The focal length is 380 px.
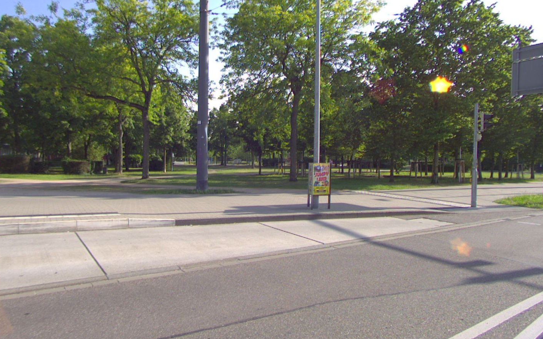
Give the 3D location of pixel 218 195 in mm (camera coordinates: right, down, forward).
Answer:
(-1936, 924, 13712)

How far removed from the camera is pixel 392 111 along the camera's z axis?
969 inches

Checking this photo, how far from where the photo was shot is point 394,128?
2606 centimetres

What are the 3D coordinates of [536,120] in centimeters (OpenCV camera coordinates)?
(2174, -391, 3412)

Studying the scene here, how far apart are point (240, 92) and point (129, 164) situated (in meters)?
37.4

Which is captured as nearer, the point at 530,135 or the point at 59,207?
the point at 59,207

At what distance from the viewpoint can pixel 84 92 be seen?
2342 cm

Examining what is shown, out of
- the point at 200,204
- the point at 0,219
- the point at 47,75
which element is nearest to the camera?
the point at 0,219

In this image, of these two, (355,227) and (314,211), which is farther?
(314,211)

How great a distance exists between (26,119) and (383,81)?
3379 cm

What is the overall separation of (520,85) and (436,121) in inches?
248

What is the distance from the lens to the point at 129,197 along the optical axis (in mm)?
12428

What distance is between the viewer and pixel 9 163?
3156cm

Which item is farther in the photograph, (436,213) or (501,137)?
(501,137)

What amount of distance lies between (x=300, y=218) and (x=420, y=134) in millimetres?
15691

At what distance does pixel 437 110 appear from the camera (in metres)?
22.6

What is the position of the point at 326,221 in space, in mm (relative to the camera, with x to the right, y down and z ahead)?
(1275, 1194, 9252)

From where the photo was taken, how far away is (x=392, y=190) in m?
18.1

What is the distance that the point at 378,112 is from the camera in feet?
73.7

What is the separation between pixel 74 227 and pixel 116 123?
87.4ft

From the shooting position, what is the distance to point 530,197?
54.0 ft

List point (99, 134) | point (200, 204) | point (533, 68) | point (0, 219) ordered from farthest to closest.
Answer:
point (99, 134), point (533, 68), point (200, 204), point (0, 219)

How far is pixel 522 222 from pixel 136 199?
10.9m
